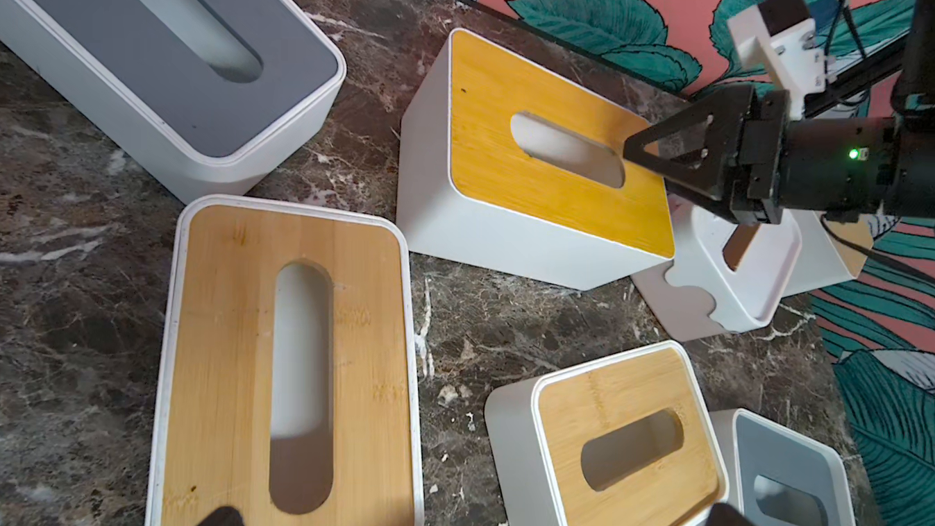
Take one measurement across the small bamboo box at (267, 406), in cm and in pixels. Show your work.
Real size ~ 12.3 cm
Opposite edges: (158, 395), (417, 421)
Size in pixels = sqrt((417 - 158)**2 + (421 - 395)**2) = 260 px
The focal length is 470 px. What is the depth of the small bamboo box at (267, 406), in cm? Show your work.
Distance = focal length * real size / size in pixels = 470 * 12.3 / 260 = 22.2 cm
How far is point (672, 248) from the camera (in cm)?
37.0
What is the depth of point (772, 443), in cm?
42.5
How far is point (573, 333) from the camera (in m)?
0.418
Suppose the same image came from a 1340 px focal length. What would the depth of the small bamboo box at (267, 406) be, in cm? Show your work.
Distance = focal length * real size / size in pixels = 1340 * 12.3 / 260 = 63.4 cm
